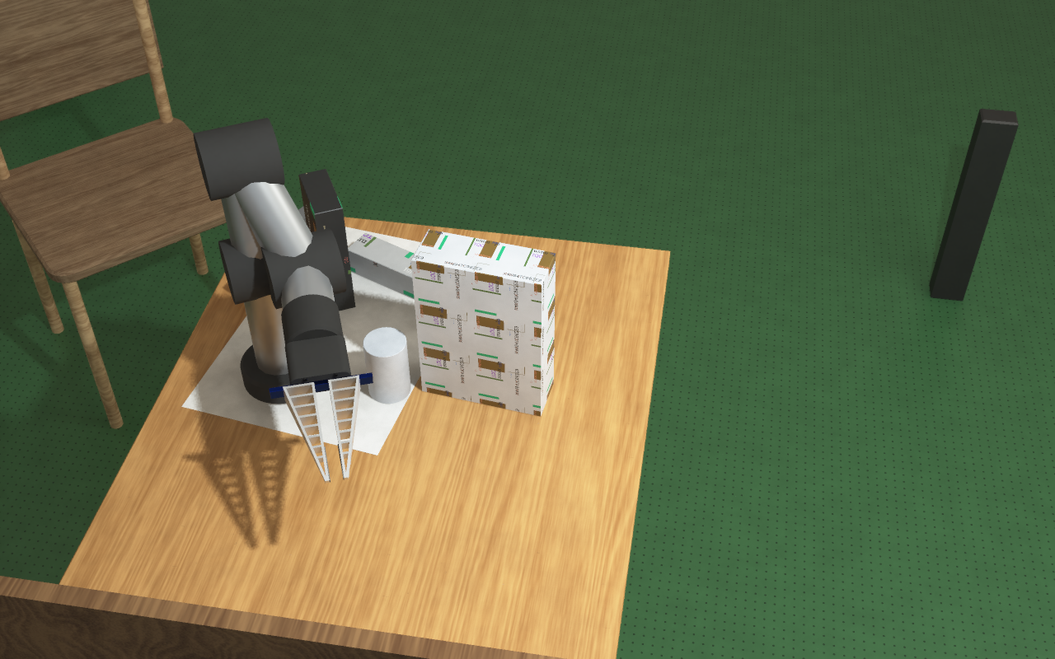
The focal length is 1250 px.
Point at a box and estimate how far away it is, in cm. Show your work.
Location: (485, 320)
Edge pixels: (415, 310), (554, 335)
Size in pixels = sqrt((554 - 415)^2 + (335 - 310)^2) = 141 px
Real size ≈ 17.5 cm
Depth = focal length * real size / size in pixels = 1250 * 17.5 / 141 = 155.1 cm
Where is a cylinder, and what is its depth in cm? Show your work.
Location: (387, 365)
Edge pixels: (382, 327), (392, 403)
Size in pixels = sqrt((392 - 382)^2 + (403 - 327)^2) = 77 px
Real size ≈ 10.2 cm
Depth = focal length * real size / size in pixels = 1250 * 10.2 / 77 = 165.6 cm
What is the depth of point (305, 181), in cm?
169.7
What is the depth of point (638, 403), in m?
1.638
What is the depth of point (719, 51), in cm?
398.0
